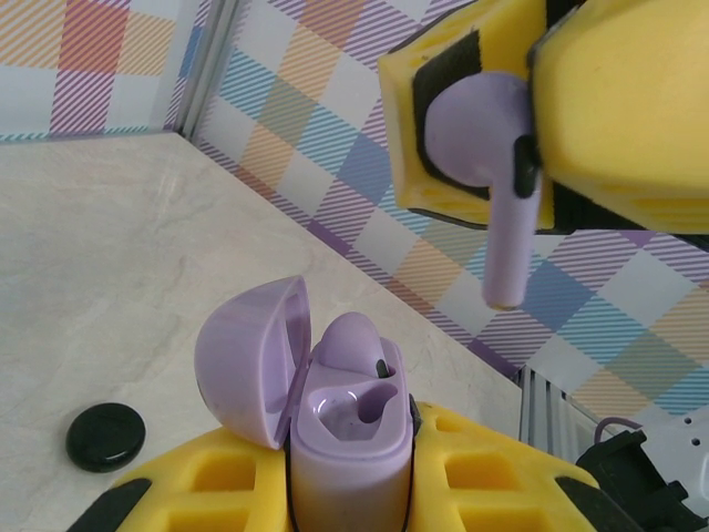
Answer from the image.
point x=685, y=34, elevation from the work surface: 33.8 cm
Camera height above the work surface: 32.4 cm
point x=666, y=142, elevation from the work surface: 32.8 cm
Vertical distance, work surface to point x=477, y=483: 27.6 cm
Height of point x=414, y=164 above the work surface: 30.9 cm
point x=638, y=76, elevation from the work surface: 33.2 cm
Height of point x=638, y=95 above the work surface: 33.1 cm
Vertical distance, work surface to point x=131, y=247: 0.0 cm
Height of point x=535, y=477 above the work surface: 28.6 cm
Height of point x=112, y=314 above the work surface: 0.0 cm
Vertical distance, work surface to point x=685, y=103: 33.3 cm
